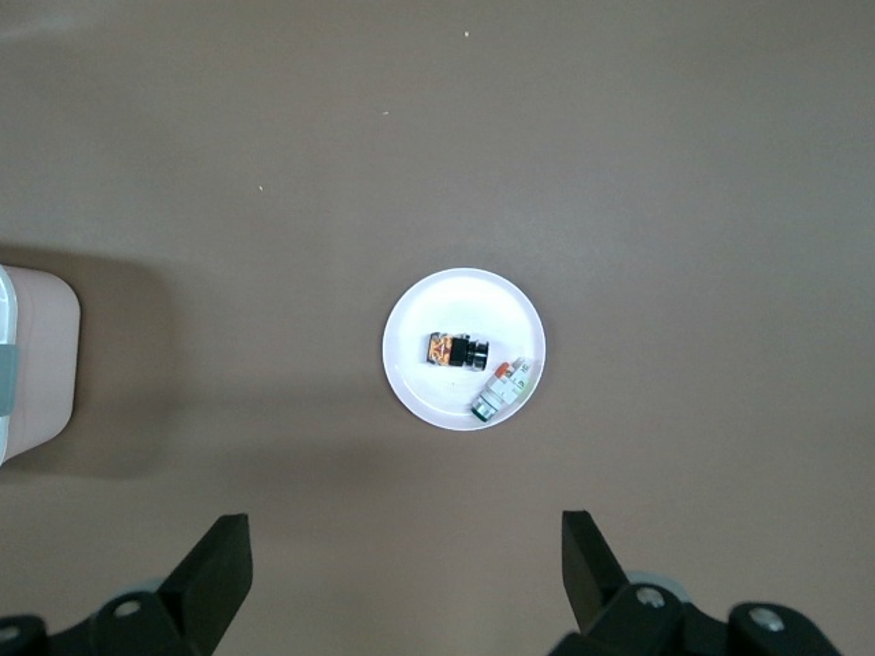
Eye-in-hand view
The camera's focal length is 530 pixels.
Judged by actual dimensions rather than image size, the smaller of the white-grey block at pixel (502, 392) and the small white plate at pixel (465, 294) is the white-grey block.
The move from the white-grey block at pixel (502, 392) to the small white plate at pixel (465, 294) in camera left/right, up/down and forward/back is 1.6 in left, 4.3 in up and 1.0 in forward.
Relative to the small white plate at pixel (465, 294), the orange switch at pixel (454, 350) is, in the camera's directions, 0.5 in left, 2.5 in down and 0.9 in back.
